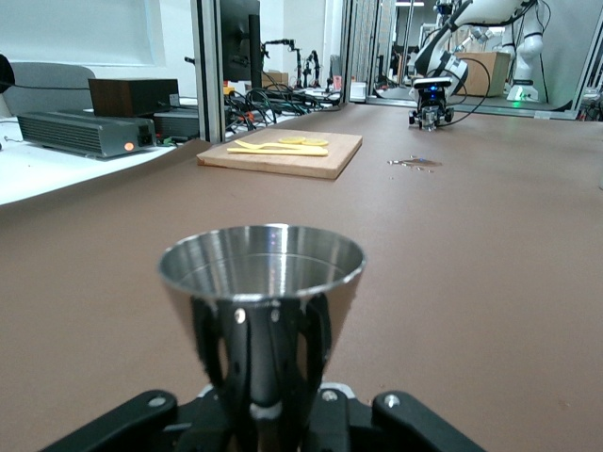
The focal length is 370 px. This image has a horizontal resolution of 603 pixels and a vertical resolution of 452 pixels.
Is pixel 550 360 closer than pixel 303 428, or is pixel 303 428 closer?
pixel 303 428

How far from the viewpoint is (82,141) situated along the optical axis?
2.095ft

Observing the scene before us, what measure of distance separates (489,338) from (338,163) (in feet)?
1.30

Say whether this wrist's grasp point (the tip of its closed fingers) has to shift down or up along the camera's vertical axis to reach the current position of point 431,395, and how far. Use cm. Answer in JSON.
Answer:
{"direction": "down", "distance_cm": 2.7}

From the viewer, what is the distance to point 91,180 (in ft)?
1.69

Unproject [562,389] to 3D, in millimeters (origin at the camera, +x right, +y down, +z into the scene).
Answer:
(145, 89, 203)

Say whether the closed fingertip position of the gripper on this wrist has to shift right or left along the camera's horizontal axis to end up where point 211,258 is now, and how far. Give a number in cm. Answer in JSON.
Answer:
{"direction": "left", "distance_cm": 1.8}

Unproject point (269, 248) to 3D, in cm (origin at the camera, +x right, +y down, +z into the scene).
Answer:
(-1.1, 0.6, 11.9)

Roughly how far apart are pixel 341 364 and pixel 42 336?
7.29 inches

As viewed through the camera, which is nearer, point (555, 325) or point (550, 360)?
point (550, 360)

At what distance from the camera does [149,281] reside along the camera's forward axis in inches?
11.31

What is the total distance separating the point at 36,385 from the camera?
19.1cm

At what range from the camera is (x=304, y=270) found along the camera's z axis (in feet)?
0.38

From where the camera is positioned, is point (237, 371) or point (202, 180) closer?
point (237, 371)

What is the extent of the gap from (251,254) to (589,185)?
2.261 feet

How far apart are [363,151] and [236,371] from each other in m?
0.73

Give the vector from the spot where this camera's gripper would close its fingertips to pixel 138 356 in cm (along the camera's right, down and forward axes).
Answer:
(-8.7, 1.2, 4.9)

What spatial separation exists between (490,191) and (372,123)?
70.1cm

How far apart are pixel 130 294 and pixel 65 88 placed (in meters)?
2.30

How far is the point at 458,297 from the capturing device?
0.931 ft

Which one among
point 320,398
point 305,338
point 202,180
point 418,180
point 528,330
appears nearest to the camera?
point 305,338

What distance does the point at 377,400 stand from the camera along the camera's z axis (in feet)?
0.38

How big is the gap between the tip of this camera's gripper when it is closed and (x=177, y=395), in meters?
0.07

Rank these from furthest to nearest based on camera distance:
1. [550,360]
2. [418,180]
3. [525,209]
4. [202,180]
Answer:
[418,180] > [202,180] > [525,209] > [550,360]

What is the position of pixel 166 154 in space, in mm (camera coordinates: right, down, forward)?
(-248, -134, 651)

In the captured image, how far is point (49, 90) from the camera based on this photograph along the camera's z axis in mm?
1976

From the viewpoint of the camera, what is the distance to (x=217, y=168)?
600 mm
